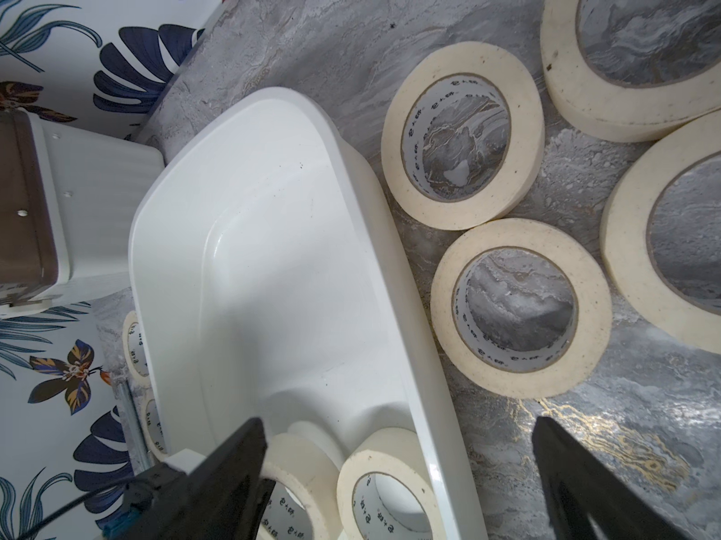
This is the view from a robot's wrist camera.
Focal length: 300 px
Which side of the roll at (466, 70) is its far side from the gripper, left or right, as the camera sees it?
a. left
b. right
b.
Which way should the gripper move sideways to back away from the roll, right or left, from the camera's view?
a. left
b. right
a.
